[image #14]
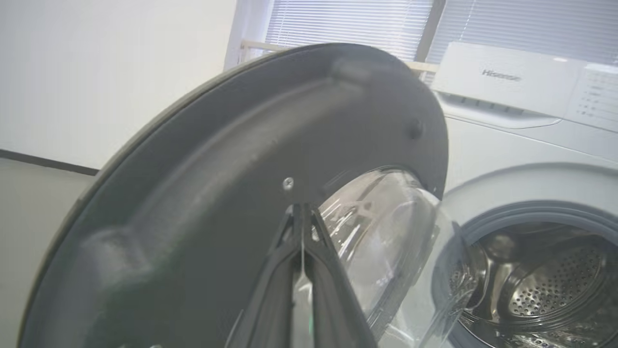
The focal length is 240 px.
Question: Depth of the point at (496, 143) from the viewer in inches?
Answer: 14.3

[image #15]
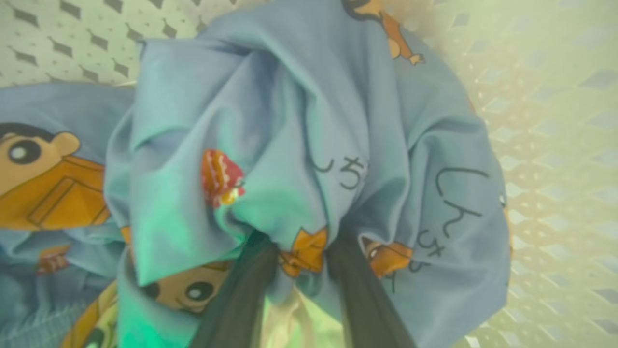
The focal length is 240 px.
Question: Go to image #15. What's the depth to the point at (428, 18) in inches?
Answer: 6.4

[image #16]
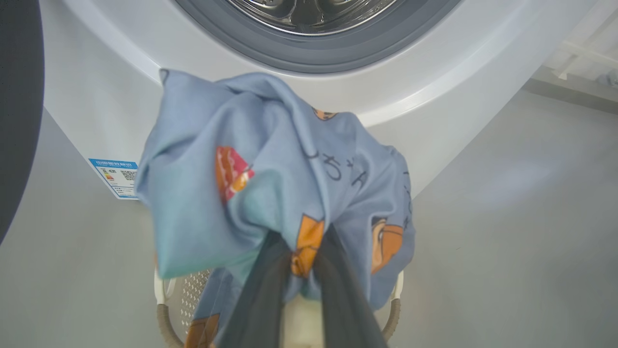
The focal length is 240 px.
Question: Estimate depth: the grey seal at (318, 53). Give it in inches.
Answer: 10.3

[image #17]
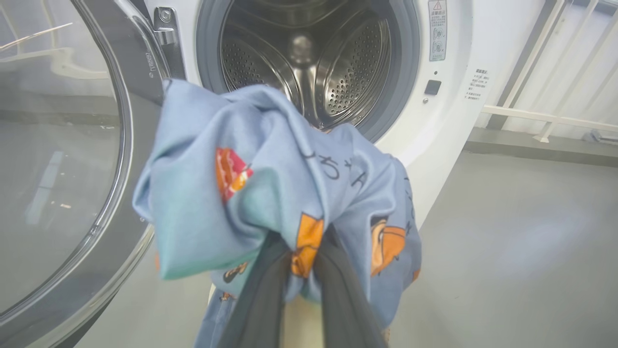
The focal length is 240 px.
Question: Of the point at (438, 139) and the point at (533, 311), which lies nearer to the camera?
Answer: point at (438, 139)

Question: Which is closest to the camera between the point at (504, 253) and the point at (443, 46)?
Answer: point at (443, 46)

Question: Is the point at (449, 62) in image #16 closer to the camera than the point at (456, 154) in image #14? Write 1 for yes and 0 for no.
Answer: 1

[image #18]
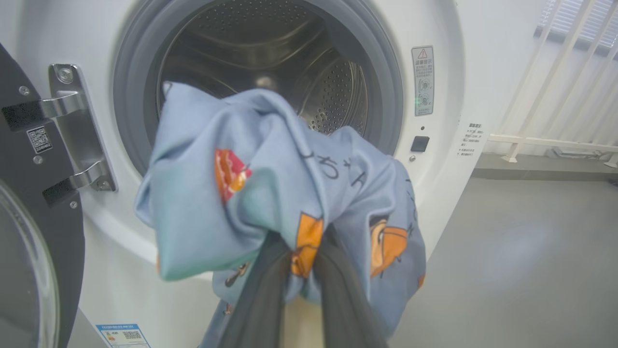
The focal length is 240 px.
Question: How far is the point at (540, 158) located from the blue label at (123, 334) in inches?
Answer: 82.8

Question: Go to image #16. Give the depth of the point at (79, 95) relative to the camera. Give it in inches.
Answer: 9.8

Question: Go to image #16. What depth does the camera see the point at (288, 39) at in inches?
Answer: 10.3

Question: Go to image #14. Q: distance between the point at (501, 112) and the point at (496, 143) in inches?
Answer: 1.9

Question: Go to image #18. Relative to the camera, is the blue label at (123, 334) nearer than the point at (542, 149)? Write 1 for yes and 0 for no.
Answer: 1

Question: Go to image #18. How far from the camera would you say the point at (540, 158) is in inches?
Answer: 57.3

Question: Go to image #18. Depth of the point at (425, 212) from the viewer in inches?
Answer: 14.4

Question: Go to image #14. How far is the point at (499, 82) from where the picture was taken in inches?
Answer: 14.2

